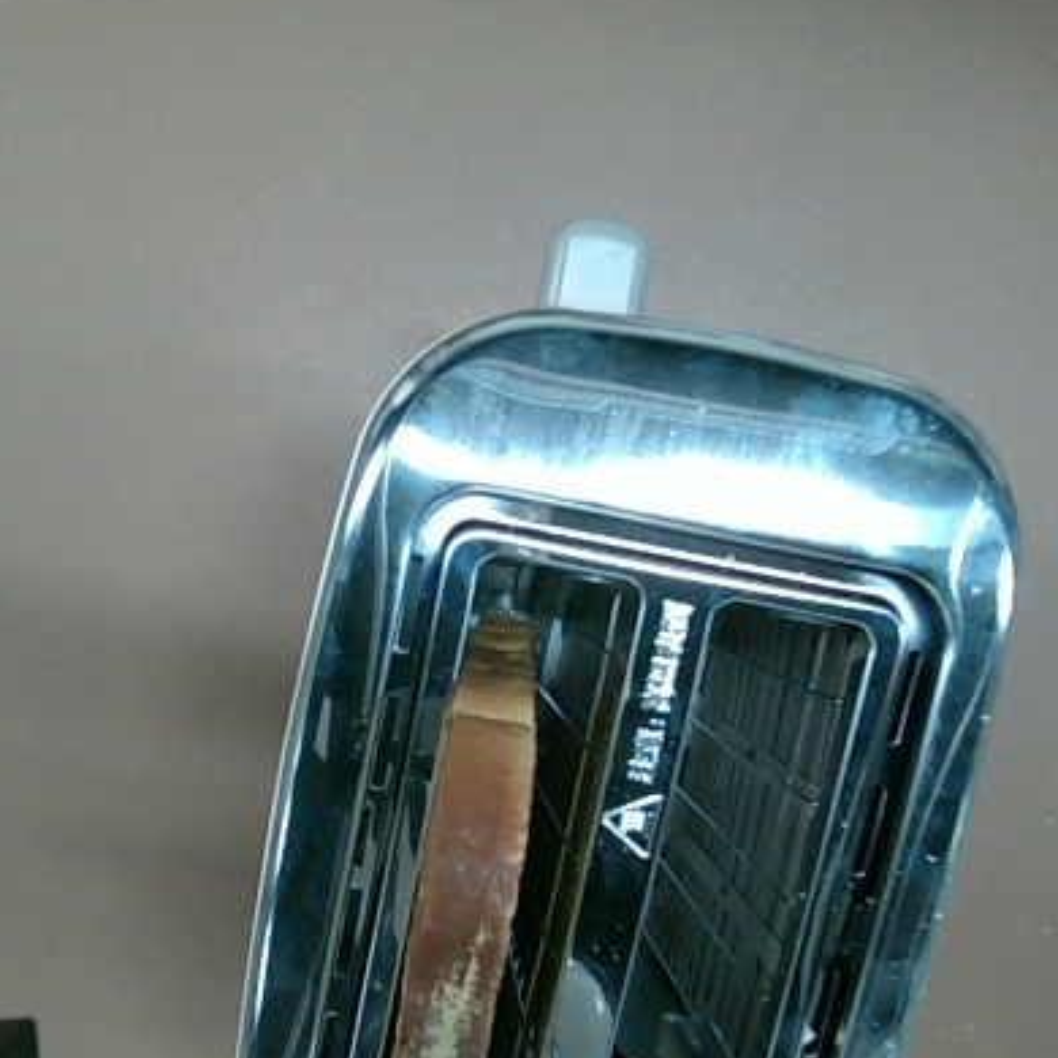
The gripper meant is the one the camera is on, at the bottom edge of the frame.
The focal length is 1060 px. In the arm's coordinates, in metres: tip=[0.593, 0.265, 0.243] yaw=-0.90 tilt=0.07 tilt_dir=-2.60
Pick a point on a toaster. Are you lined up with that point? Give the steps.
Toaster: at (953, 524)
Where the gripper would land: (374, 874)
Offset right in the image ≈ 0.127 m
Offset up in the image ≈ 0.074 m
Image right, in the arm's axes = (cos(yaw), sin(yaw)) = (cos(-0.90), sin(-0.90)) = (0.622, -0.783)
Image up, in the arm's axes = (-sin(yaw), cos(yaw)) = (0.783, 0.622)
Move = offset right × image right + offset up × image up = 0.127 × (0.622, -0.783) + 0.074 × (0.783, 0.622) = (0.137, -0.053) m
Target = tip + move = (0.593, 0.265) + (0.137, -0.053) = (0.730, 0.212) m
Distance to move = √(0.137² + (-0.053)²) = 0.147 m
Lined up (within 0.02 m)? 0.147 ≥ 0.02, so no
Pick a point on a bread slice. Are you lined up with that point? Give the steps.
Bread slice: at (465, 877)
Where the gripper would land: (374, 874)
Offset right in the image ≈ 0.018 m
Offset up in the image ≈ 0.015 m
Image right, in the arm's axes = (cos(yaw), sin(yaw)) = (cos(-0.90), sin(-0.90)) = (0.622, -0.783)
Image up, in the arm's axes = (-sin(yaw), cos(yaw)) = (0.783, 0.622)
Move = offset right × image right + offset up × image up = 0.018 × (0.622, -0.783) + 0.015 × (0.783, 0.622) = (0.023, -0.005) m
Target = tip + move = (0.593, 0.265) + (0.023, -0.005) = (0.616, 0.260) m
Distance to move = √(0.023² + (-0.005)²) = 0.024 m
Lined up (within 0.02 m)? 0.024 ≥ 0.02, so no
